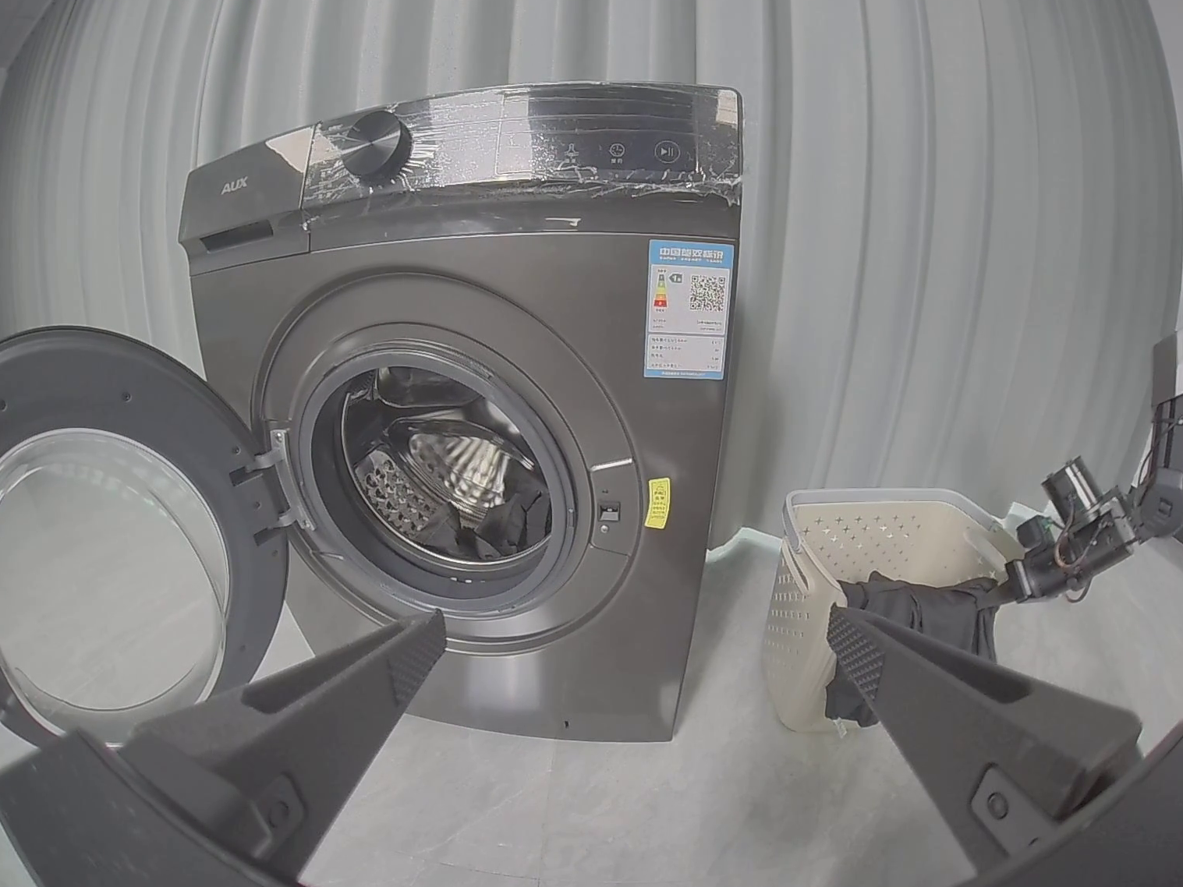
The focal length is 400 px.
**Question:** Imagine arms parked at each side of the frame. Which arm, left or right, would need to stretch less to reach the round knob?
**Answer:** left

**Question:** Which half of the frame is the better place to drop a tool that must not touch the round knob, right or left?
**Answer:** right

